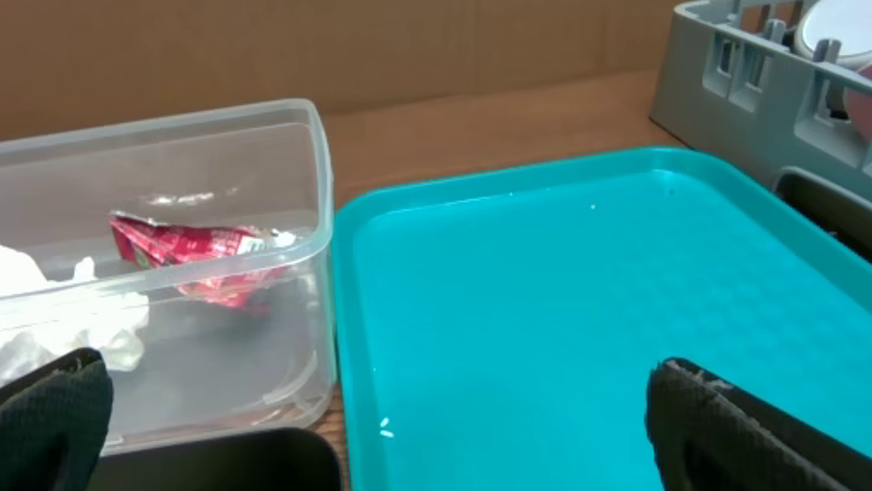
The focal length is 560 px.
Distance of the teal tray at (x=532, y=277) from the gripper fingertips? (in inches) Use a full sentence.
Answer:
Measured from the fingertips, the teal tray at (x=532, y=277) is 11.2 in away.
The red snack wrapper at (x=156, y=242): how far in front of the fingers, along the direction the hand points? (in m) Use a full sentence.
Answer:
The red snack wrapper at (x=156, y=242) lies ahead of the gripper tips, along the gripper axis, by 0.242 m.
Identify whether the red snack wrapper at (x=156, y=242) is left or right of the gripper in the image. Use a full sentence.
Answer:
In the photo, the red snack wrapper at (x=156, y=242) is found to the left of the gripper.
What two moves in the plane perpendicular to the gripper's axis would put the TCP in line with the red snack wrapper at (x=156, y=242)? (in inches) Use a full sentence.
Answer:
The alignment correction needed for the red snack wrapper at (x=156, y=242) in the tool frame is 5.8 in to the left and 4.9 in down.
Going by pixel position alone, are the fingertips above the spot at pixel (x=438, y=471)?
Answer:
Yes.
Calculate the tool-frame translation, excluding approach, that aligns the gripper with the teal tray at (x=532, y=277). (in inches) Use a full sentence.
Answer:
To center the teal tray at (x=532, y=277) on the tool axis, the gripper moves 3.8 in to the right and 5.6 in down.
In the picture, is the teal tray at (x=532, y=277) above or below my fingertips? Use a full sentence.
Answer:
The teal tray at (x=532, y=277) appears above the fingertips in the picture.
